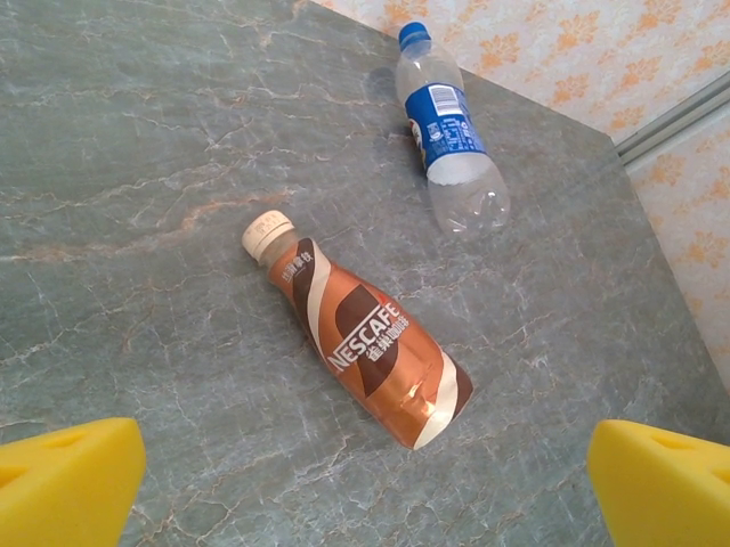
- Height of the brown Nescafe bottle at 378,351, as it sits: 6.3 centimeters.
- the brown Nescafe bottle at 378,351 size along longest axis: 16.1 centimeters.
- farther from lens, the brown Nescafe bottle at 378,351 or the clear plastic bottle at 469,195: The clear plastic bottle.
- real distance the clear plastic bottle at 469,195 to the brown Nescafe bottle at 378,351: 17.6 centimeters.
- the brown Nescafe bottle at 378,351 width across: 5.1 centimeters.
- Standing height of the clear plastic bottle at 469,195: 6.0 centimeters.
